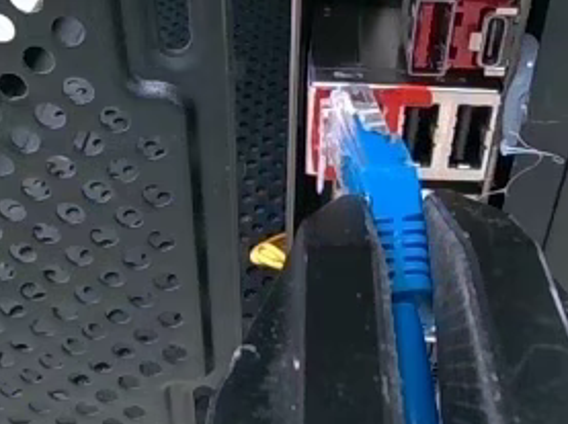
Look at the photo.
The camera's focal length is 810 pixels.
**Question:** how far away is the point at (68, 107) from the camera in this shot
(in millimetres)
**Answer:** 137 mm

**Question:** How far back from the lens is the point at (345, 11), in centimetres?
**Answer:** 14.4 cm

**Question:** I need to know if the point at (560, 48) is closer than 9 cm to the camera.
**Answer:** nope

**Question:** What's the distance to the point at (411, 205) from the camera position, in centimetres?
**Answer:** 10.1 cm

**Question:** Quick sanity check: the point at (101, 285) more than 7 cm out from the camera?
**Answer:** yep

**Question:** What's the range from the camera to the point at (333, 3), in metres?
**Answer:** 0.144 m

